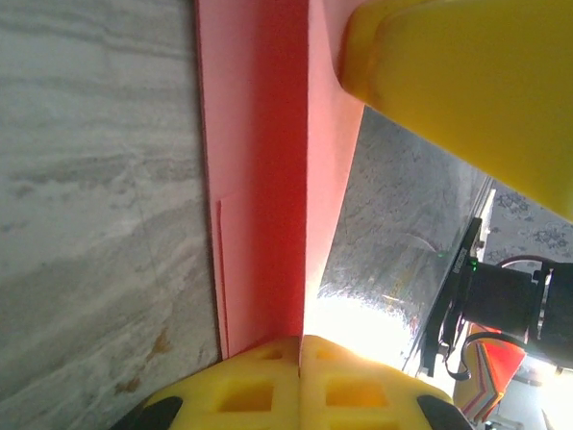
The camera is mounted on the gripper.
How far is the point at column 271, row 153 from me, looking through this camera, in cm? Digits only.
7.3
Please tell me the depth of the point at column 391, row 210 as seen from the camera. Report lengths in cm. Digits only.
16.4
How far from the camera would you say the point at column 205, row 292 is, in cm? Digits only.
7.2
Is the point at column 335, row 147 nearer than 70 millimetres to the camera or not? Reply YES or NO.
NO.
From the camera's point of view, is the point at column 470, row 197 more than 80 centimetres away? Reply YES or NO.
NO.
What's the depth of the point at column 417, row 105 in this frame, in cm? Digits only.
6.0
